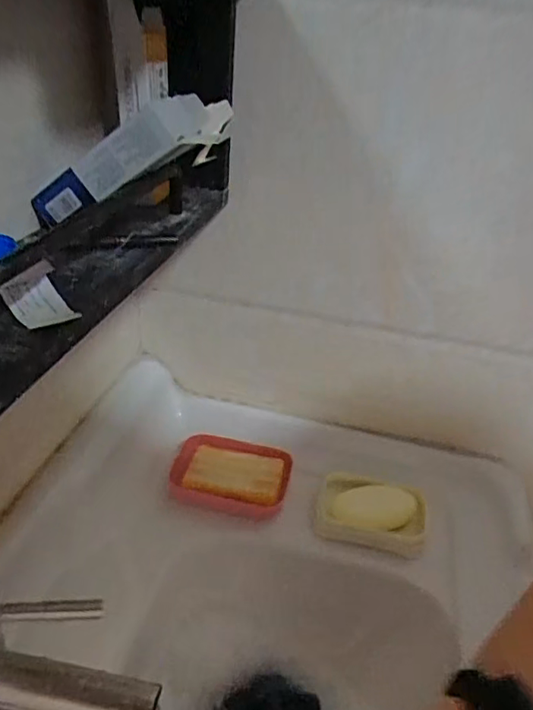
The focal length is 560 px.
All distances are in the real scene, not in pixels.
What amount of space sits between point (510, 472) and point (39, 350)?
554 mm

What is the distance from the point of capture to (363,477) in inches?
25.44

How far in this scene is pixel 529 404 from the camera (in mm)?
619

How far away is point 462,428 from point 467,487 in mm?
67

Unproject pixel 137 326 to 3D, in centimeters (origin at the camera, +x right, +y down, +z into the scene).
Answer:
(-15.5, -3.4, 67.4)

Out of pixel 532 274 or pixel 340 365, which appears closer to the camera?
pixel 532 274

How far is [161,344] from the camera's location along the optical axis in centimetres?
69.2

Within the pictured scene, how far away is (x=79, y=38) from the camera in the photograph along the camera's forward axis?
44.1cm

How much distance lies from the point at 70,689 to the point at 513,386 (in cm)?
50.5

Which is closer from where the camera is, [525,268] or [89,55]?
[89,55]

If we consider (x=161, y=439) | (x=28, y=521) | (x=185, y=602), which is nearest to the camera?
(x=28, y=521)

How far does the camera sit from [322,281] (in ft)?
2.018

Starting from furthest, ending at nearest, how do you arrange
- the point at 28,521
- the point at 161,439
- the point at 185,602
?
the point at 161,439
the point at 185,602
the point at 28,521

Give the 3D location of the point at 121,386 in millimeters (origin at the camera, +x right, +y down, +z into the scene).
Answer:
(-168, 37, 653)

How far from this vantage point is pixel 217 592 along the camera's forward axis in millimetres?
579

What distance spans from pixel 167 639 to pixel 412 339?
402mm

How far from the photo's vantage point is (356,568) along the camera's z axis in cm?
58.4

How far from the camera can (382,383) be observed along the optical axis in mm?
657

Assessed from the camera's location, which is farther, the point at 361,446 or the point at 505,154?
the point at 361,446

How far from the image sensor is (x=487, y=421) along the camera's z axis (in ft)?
2.108

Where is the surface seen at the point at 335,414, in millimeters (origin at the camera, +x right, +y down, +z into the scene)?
(84, 73, 688)

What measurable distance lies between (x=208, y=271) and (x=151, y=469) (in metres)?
0.230

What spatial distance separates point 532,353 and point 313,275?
245 mm
